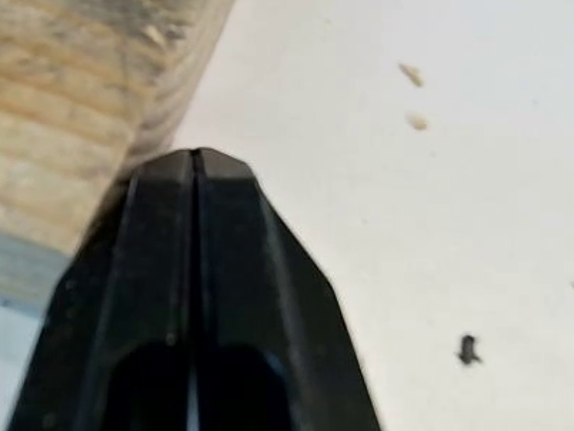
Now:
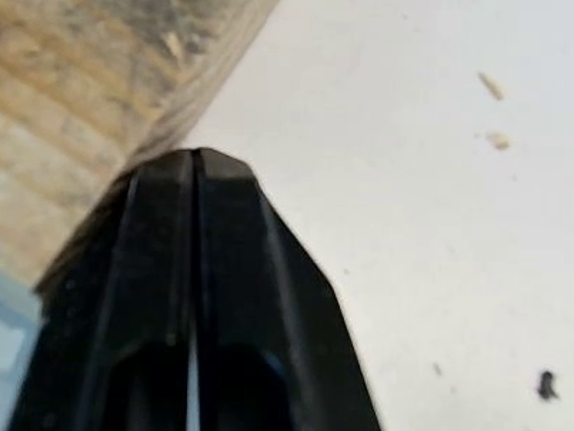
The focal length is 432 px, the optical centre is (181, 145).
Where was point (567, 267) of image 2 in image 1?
[488, 235]
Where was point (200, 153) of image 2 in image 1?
on the gripper
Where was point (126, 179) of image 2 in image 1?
on the gripper
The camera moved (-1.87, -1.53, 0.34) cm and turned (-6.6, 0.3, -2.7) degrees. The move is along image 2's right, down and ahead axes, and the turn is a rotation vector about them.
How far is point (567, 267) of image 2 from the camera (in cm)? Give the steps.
Same point in image 1: (488, 235)
Lens distortion: small
Corrected for the turn = (488, 235) rotated by (6.6, -0.3, 2.7) degrees = (476, 198)
Disparity in x = 476 - 567 = -91 px
Pixels from centre = 476 - 181 = 295 px
Depth = (focal length · move right - pixels from centre · move ahead) / disparity = (432 · (-1.87) - 295 · 0.34) / (-91) = (-807.84 - 100.3) / (-91) = -908.14 / (-91) = 10.0 cm
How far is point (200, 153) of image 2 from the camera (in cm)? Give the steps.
Same point in image 1: it moves with the camera, so can't triangulate
Estimated depth ≈ 8.6 cm
